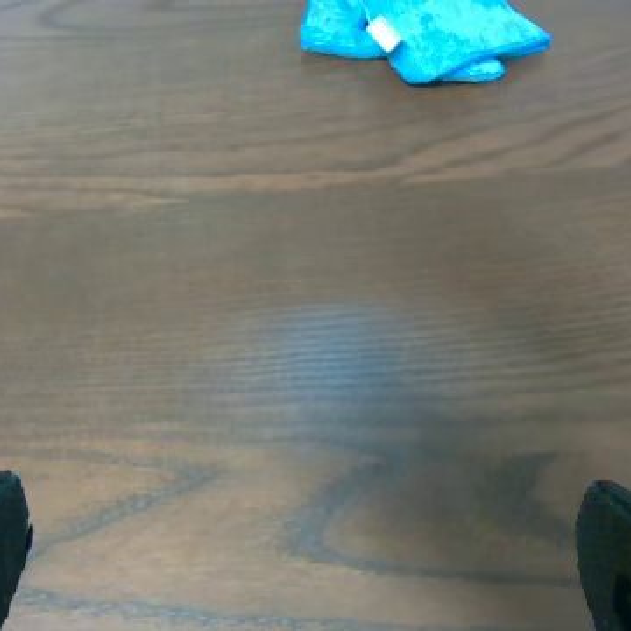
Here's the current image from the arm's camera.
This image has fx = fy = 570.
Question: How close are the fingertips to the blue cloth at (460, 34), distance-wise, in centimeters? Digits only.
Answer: 38.7

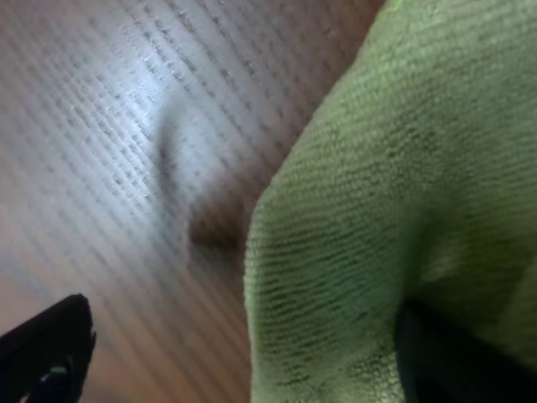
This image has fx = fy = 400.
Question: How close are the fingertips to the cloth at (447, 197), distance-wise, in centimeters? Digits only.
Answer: 5.5

